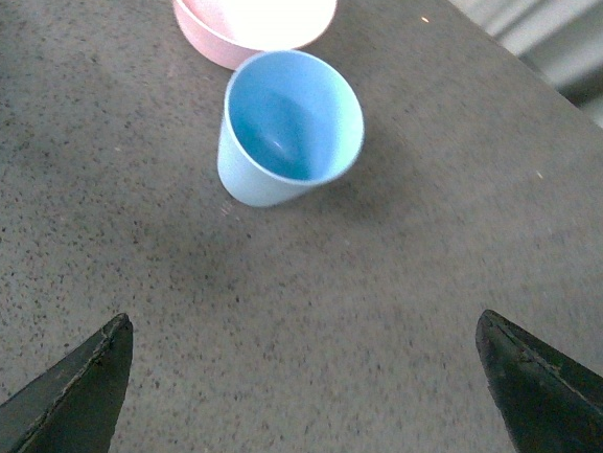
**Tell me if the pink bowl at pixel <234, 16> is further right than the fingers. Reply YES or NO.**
NO

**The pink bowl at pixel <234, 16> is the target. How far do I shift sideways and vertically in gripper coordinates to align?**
35 mm to the left, then 52 mm up

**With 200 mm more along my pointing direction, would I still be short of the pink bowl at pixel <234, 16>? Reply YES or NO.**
YES

